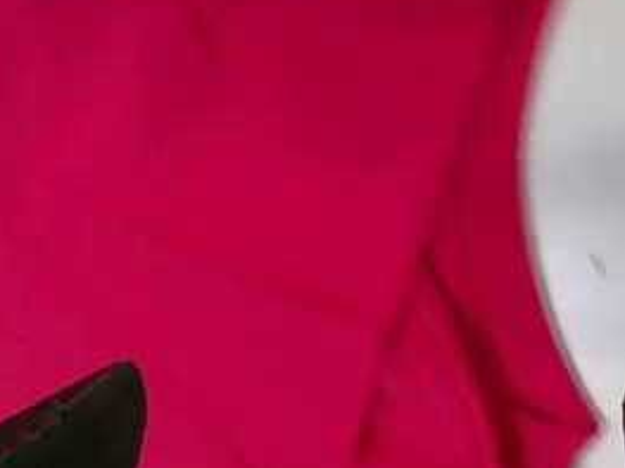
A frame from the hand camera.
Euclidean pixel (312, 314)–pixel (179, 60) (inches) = 2.9
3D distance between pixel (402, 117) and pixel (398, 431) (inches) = 3.4
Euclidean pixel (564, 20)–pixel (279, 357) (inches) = 4.6
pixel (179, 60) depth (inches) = 9.2
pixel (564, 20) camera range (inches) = 7.9
